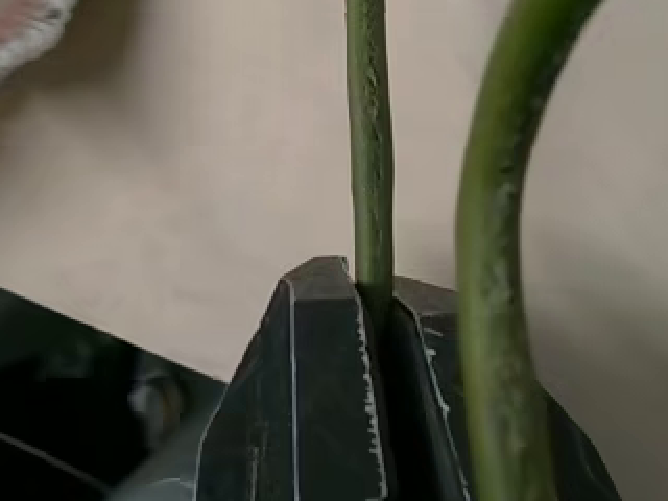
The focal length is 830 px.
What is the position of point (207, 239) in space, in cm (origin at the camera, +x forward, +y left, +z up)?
(13.3, 2.0, 0.2)

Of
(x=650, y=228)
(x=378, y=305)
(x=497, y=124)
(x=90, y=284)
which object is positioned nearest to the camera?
(x=497, y=124)

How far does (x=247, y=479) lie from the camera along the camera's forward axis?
0.06m

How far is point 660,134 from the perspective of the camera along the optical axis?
4.13 inches

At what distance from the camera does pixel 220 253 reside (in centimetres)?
13.2

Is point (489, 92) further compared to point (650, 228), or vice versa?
point (650, 228)

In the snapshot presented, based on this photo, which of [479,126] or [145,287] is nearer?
[479,126]

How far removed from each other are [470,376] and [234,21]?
91mm

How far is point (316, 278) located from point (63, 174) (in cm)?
8.9

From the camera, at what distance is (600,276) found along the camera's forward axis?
109mm

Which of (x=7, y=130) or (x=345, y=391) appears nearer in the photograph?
(x=345, y=391)

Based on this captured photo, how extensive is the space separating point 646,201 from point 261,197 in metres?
0.06

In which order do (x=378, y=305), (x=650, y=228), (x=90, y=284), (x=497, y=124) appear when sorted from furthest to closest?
(x=90, y=284)
(x=650, y=228)
(x=378, y=305)
(x=497, y=124)

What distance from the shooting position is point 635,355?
106mm

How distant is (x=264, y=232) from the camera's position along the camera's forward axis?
0.13 metres

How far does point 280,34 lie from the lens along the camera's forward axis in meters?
0.13

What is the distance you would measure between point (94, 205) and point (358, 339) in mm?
91

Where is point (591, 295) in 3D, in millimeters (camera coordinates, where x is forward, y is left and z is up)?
(109, -34, -6)

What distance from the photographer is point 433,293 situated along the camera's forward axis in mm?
78

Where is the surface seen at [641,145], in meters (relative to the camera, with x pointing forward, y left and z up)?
(0.106, -0.039, 0.013)

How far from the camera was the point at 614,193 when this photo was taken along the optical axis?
0.11 m

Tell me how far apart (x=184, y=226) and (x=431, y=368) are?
0.08 m
